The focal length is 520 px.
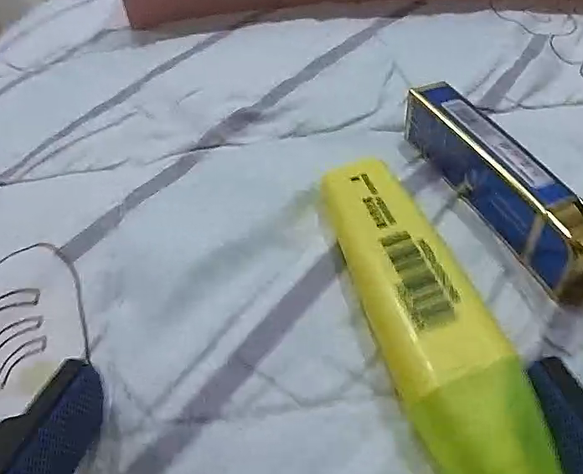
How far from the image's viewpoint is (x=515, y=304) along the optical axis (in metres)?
0.122

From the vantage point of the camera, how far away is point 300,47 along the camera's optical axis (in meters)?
0.217

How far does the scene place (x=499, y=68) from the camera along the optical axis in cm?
19.4

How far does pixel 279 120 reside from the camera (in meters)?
0.181

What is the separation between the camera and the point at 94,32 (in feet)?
0.844

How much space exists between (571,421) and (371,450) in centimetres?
4.2

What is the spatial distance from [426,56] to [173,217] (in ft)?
0.412

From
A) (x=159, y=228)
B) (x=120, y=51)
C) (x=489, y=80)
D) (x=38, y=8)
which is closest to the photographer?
(x=159, y=228)

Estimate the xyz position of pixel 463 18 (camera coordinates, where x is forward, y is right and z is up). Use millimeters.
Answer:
(225, 83, 106)

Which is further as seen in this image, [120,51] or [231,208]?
[120,51]

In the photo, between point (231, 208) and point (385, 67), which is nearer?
point (231, 208)

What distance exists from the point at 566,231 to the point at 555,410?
0.047 m

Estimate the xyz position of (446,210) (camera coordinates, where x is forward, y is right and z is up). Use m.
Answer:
(0.146, 0.045, 0.008)

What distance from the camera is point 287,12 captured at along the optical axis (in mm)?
242

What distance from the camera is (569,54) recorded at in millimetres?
197

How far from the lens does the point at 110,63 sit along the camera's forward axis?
0.230 meters

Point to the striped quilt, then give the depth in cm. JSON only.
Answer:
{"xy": [235, 133], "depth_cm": 17.9}

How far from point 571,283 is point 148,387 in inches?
4.33
